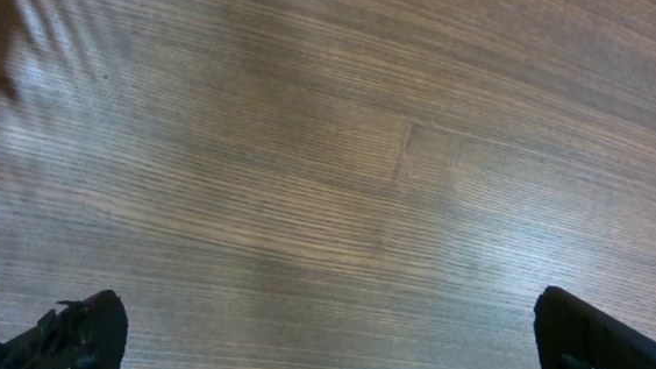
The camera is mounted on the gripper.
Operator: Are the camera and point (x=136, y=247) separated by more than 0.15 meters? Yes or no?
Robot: yes
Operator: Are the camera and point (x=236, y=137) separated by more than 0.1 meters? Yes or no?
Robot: yes
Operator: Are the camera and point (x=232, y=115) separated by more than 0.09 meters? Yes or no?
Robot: yes
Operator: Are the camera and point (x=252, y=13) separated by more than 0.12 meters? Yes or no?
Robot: yes
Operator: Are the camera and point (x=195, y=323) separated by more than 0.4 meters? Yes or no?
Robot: no
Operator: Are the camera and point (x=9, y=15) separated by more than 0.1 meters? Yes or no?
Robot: yes
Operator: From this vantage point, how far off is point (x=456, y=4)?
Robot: 0.240 meters
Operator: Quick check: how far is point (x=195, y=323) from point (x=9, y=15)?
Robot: 0.184 meters
